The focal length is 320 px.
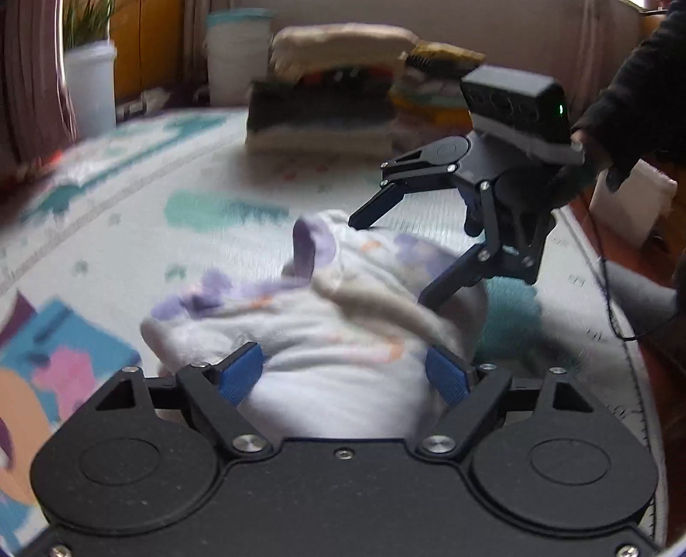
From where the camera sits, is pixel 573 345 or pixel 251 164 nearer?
pixel 573 345

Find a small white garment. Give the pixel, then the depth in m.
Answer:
(326, 326), 0.148 m

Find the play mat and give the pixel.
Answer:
(172, 240)

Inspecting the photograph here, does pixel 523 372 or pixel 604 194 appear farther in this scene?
pixel 604 194

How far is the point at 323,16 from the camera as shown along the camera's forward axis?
1155 millimetres

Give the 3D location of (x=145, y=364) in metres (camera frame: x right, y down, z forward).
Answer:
(-0.151, 0.066, 0.204)

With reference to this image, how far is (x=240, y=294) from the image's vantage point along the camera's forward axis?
0.157 m

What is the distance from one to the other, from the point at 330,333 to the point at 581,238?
498 millimetres

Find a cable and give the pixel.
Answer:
[608, 308]

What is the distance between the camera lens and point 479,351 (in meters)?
0.240

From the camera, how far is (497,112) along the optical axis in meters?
0.180

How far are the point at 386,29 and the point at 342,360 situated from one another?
23.46 inches

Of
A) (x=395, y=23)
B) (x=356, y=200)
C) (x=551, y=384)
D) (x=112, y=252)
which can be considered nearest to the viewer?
(x=551, y=384)

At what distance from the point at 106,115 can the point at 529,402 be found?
4.457 ft

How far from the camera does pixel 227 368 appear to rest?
10.4 centimetres

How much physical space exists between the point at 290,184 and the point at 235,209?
10.9 centimetres

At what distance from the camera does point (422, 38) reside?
1085 mm

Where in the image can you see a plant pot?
(90, 86)

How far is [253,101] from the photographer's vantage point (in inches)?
18.79

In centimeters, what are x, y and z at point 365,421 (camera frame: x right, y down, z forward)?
(0.9, 5.4, 11.1)

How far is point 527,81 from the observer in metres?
0.144

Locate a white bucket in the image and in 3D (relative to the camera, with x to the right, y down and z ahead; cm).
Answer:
(236, 56), at (-45.3, -94.5, 105.8)
